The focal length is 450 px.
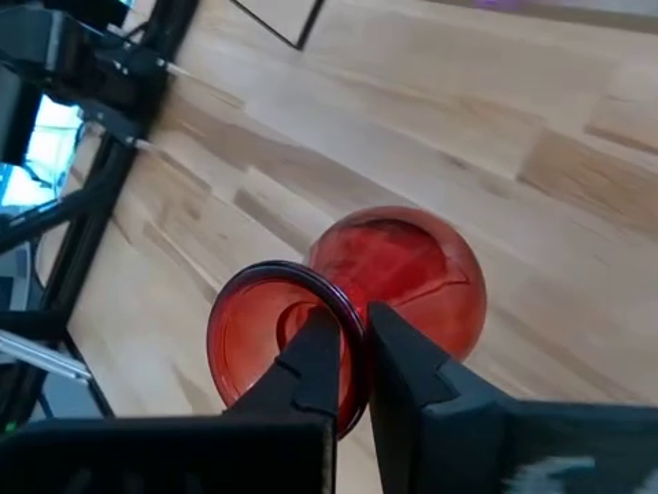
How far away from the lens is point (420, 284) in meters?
0.133

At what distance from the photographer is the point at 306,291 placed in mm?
108

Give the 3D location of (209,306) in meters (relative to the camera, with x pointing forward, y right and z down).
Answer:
(0.468, -0.128, 0.063)

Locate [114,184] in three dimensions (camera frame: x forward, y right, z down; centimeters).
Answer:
(60.4, -29.9, -8.7)

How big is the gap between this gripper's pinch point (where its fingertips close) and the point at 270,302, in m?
0.022

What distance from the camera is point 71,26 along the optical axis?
1.573 ft

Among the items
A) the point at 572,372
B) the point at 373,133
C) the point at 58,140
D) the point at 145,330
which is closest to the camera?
the point at 572,372

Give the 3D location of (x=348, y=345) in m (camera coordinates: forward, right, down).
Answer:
(0.091, 0.004, 0.020)

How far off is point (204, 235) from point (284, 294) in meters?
0.398

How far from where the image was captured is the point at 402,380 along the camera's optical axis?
0.069 meters

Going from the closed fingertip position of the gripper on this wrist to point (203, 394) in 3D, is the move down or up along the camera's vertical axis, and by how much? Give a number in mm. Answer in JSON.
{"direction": "down", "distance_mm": 134}

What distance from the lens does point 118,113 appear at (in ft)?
1.859

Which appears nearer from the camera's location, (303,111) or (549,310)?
(549,310)

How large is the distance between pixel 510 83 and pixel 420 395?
0.308 metres

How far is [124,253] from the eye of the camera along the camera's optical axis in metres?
0.582

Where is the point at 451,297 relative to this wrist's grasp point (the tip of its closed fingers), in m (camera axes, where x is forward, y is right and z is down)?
(0.028, 0.032, -0.003)

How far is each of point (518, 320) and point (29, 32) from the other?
54.9 centimetres

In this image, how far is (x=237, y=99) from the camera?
0.487 m

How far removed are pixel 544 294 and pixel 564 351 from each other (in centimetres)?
3.6

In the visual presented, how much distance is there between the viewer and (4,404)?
2.276 feet

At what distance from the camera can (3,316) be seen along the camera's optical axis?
58.4 cm

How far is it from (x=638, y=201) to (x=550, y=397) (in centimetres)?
12.6

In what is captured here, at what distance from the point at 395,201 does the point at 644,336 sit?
7.17 inches

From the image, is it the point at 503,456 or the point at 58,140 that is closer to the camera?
the point at 503,456

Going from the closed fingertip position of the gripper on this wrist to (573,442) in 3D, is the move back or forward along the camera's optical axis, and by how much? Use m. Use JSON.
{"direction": "back", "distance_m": 0.073}

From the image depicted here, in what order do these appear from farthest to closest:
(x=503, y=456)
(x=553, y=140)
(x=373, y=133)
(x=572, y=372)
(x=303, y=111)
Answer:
(x=303, y=111) → (x=373, y=133) → (x=553, y=140) → (x=572, y=372) → (x=503, y=456)

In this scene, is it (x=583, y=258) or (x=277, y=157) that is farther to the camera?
(x=277, y=157)
